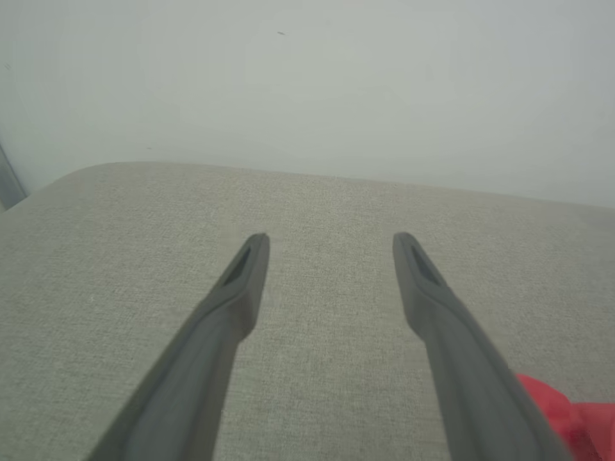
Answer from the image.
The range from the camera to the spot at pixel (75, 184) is 43.2 cm.
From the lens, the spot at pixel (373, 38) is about 50.2 cm away.
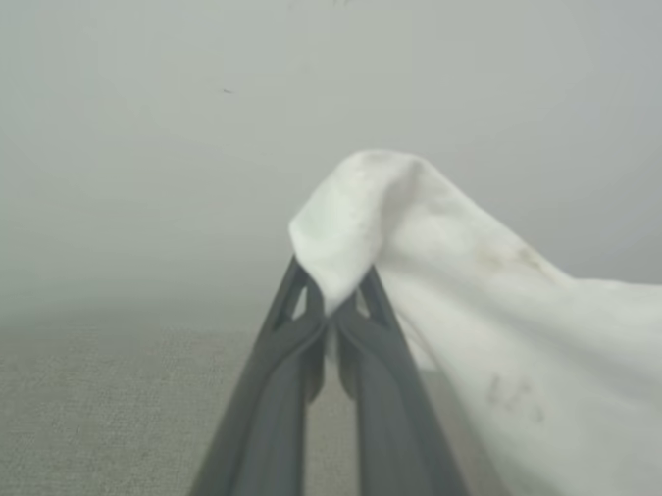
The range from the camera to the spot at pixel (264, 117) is 49.9 cm.
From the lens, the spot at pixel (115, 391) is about 33.9 cm away.
